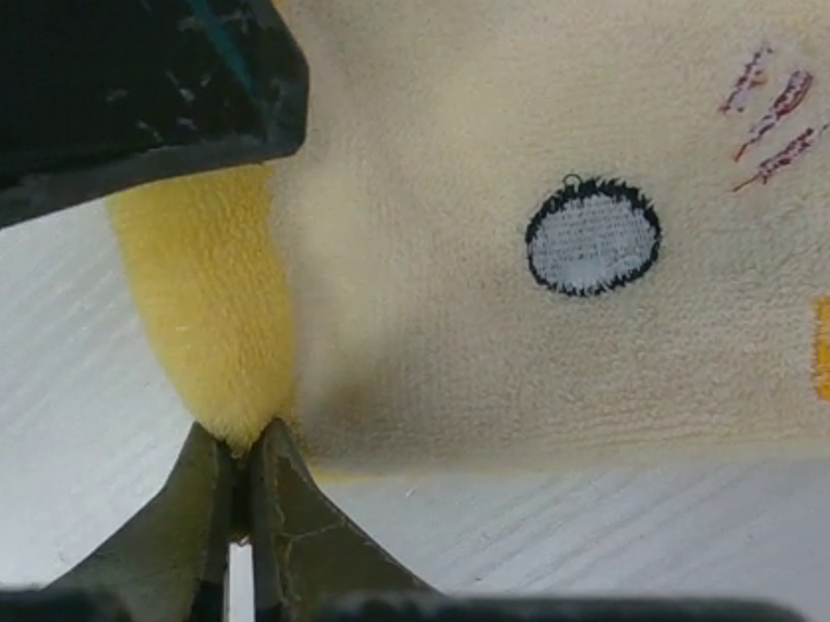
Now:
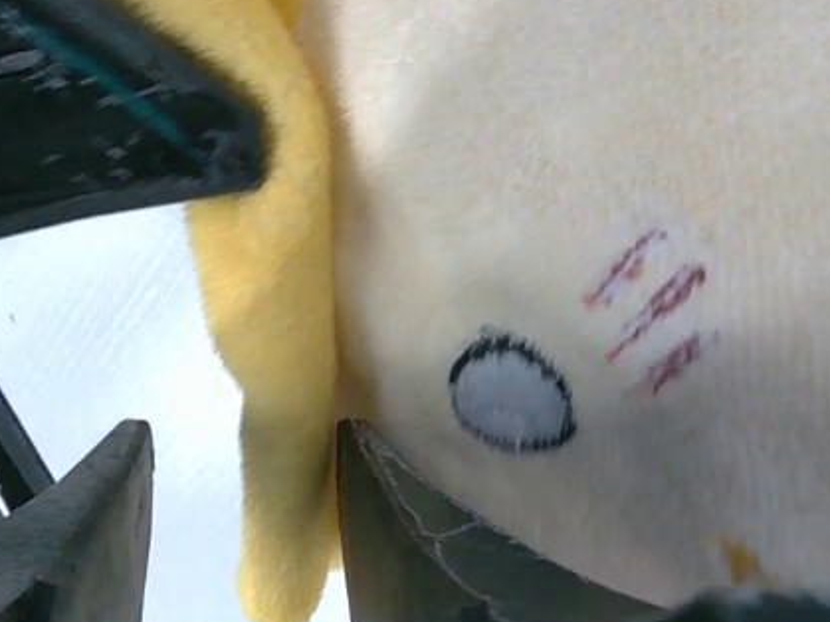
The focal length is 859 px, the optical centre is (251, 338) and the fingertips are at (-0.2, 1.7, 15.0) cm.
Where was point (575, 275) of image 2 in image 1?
[706, 92]
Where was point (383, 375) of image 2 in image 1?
[426, 259]
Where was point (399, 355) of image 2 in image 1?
[449, 233]
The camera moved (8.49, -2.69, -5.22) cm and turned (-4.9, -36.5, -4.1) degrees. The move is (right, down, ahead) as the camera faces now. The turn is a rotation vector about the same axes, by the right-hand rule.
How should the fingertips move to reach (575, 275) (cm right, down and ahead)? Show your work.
Same point in image 1: (706, 92)
Lens distortion: small
With the camera's turn undone = (706, 92) rotated by (4.9, 36.5, 4.1) degrees = (2185, -211)
Shift in x = 2185 - 575 = 1610 px
Pixels from centre = 2185 - 251 = 1934 px
Depth = (focal length × move right - pixels from centre × move ahead) / shift = (859 × 8.49 - 1934 × (-5.22)) / 1610 = (7292.91 - (-10095.48)) / 1610 = 17388.39 / 1610 = 10.8 cm
Right of the camera = (x - centre x) × depth / focal length = (575 - 251) × 10.8 / 859 = 4.1 cm
Down from the camera = (y - centre y) × depth / focal length = (275 - 338) × 10.8 / 859 = -0.8 cm
From the fingertips = (right, down, depth) - fingertips = (4.1, -0.8, 10.8) - (-0.2, 1.7, 15.0) = (4.3, -2.5, -4.2) cm
Between the fingers? no
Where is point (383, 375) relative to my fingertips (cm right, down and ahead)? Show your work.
Same point in image 1: (426, 259)
Lens distortion: small
With the camera's turn undone = (426, 259) rotated by (4.9, 36.5, 4.1) degrees = (1229, 171)
Shift in x = 1229 - 383 = 846 px
Pixels from centre = 1229 - 251 = 978 px
Depth = (focal length × move right - pixels from centre × move ahead) / shift = (859 × 8.49 - 978 × (-5.22)) / 846 = (7292.91 - (-5105.16)) / 846 = 12398.07 / 846 = 14.7 cm
Right of the camera = (x - centre x) × depth / focal length = (383 - 251) × 14.7 / 859 = 2.3 cm
Down from the camera = (y - centre y) × depth / focal length = (375 - 338) × 14.7 / 859 = 0.6 cm
From the fingertips = (right, down, depth) - fingertips = (2.3, 0.6, 14.7) - (-0.2, 1.7, 15.0) = (2.5, -1.1, -0.3) cm
Between the fingers? maybe
